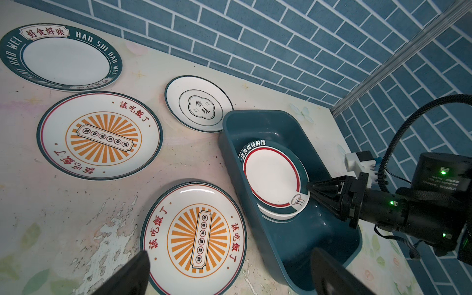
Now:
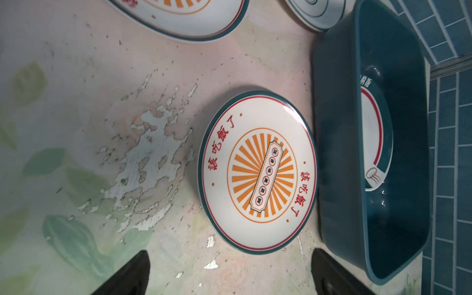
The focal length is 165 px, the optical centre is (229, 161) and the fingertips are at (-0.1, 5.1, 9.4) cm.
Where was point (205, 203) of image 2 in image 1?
[150, 276]
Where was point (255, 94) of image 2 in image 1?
[177, 187]
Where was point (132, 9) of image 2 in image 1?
[91, 174]
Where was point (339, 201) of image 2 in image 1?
[261, 238]
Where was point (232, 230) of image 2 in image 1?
[177, 291]
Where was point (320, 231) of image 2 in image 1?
[267, 268]
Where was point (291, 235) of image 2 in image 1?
[231, 279]
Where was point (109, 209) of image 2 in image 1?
out of view
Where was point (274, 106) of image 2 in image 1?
[194, 188]
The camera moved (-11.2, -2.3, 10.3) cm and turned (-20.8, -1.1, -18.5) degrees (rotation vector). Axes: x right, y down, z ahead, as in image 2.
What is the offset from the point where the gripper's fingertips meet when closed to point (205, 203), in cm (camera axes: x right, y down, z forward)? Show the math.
Match in image 1: (150, 276)
Lens distortion: small
Without the rotation = (150, 276) rotated by (20.8, 1.1, 18.5) degrees = (145, 178)
Disparity in x = 145 − 205 = -60 px
Pixels from centre = 145 − 229 = -84 px
Depth = (focal length × move right − pixels from centre × move ahead) / disparity = (165 × (-11.2) − (-84) × 10.3) / (-60) = (-1848 − (-865.2)) / (-60) = -982.8 / (-60) = 16.4 cm
Right of the camera ≈ -2.4 cm
Down from the camera ≈ 3.9 cm
From the fingertips = (right, down, depth) − fingertips = (-2.4, 3.9, 16.4) − (-0.1, 5.1, 9.4) = (-2.3, -1.2, 7.0) cm
Would closing now pinch that exact spot? no
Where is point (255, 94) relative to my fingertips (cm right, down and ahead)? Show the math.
Match in image 1: (177, 187)
Lens distortion: small
Without the rotation = (177, 187) rotated by (20.8, 1.1, 18.5) degrees = (183, 109)
Disparity in x = 183 − 255 = -72 px
Pixels from centre = 183 − 229 = -46 px
Depth = (focal length × move right − pixels from centre × move ahead) / disparity = (165 × (-11.2) − (-46) × 10.3) / (-72) = (-1848 − (-473.8)) / (-72) = -1374.2 / (-72) = 19.1 cm
Right of the camera ≈ 3.0 cm
Down from the camera ≈ -7.3 cm
From the fingertips = (right, down, depth) − fingertips = (3.0, -7.3, 19.1) − (-0.1, 5.1, 9.4) = (3.1, -12.4, 9.7) cm
Would closing now pinch that exact spot? no
